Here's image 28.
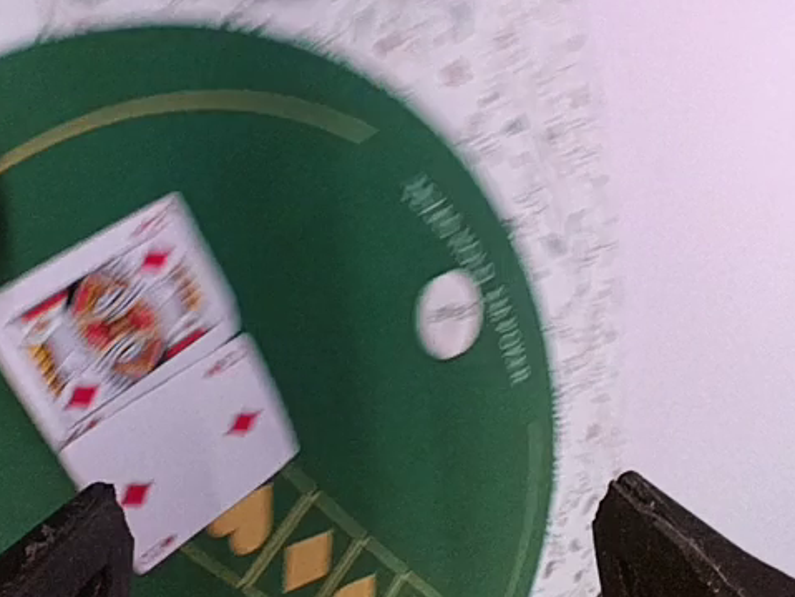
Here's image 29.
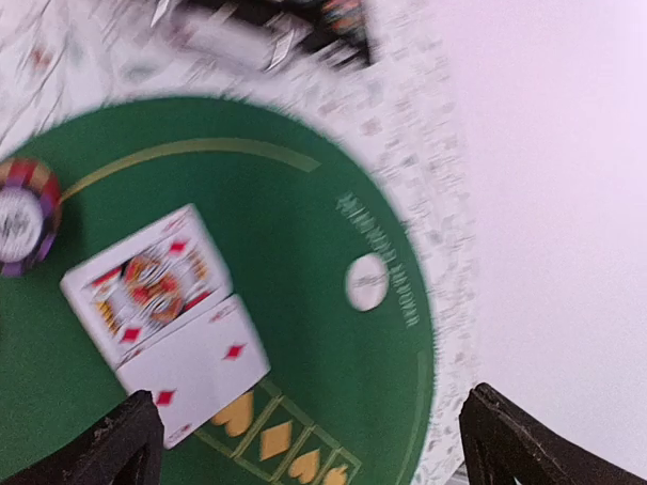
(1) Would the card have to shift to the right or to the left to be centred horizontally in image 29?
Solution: right
